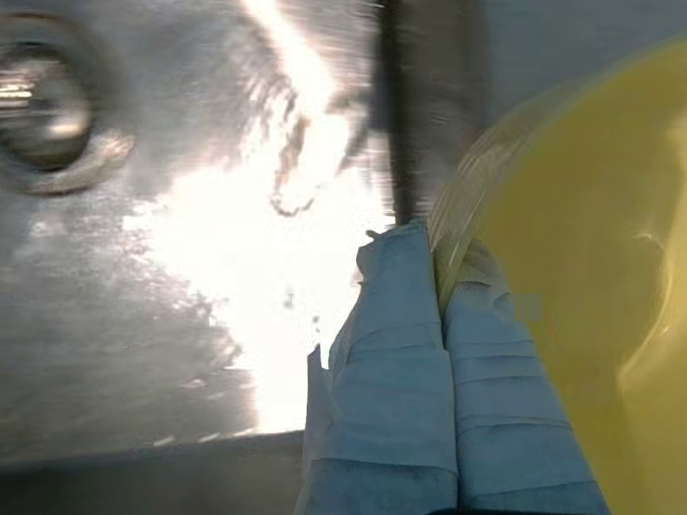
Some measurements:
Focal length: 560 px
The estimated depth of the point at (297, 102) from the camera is 15.7 in.
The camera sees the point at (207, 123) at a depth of 15.9 in.
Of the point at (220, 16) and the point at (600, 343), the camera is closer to the point at (600, 343).
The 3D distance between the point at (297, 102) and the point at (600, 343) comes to 11.4 in.
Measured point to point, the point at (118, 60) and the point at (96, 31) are 0.9 in apart.
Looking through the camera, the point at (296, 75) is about 15.6 in away.
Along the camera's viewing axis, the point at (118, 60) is 15.6 in out.
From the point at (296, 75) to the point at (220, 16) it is 2.5 in.
